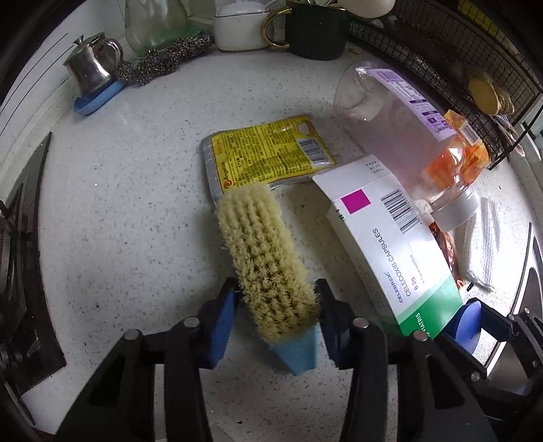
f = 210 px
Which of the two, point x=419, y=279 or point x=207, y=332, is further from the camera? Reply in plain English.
It would be point x=419, y=279.
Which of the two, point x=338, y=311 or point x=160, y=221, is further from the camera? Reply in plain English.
It would be point x=160, y=221.
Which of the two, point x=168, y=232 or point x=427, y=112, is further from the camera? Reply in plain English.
It would be point x=168, y=232.
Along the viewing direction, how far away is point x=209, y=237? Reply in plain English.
Depth: 13.2 centimetres.
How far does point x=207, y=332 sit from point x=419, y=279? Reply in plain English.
I get 11.5 centimetres.
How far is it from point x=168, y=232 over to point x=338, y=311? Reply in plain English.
Straight line: 12.0 centimetres.
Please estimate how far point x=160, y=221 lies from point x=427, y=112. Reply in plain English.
About 19.9 centimetres.
